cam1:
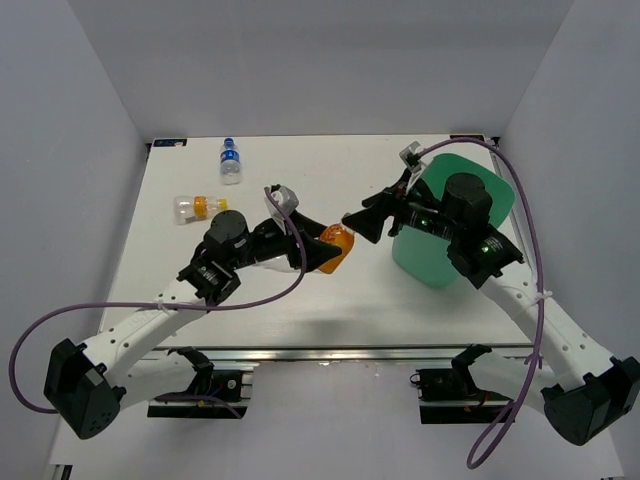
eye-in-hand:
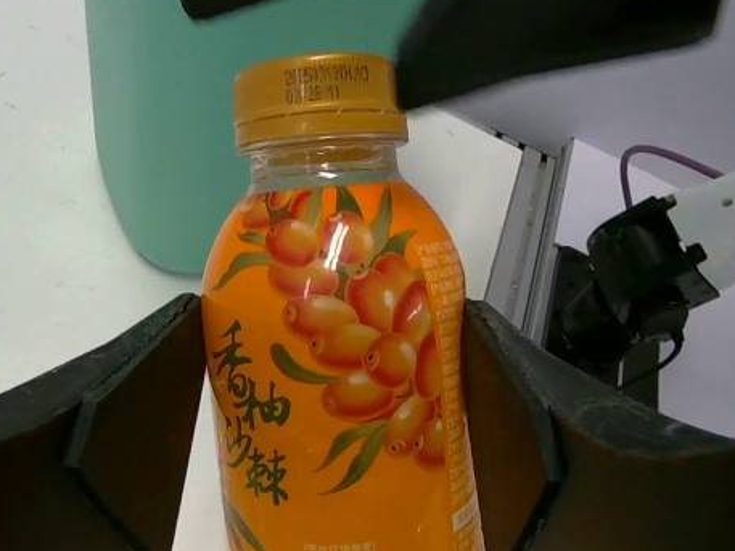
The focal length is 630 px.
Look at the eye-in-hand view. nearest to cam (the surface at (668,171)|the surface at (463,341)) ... The surface at (463,341).
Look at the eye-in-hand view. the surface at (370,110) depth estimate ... 13.3 cm.
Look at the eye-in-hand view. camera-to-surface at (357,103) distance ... 13.2 cm.
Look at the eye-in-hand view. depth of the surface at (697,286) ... 44.5 cm.
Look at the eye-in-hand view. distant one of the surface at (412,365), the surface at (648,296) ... The surface at (648,296).
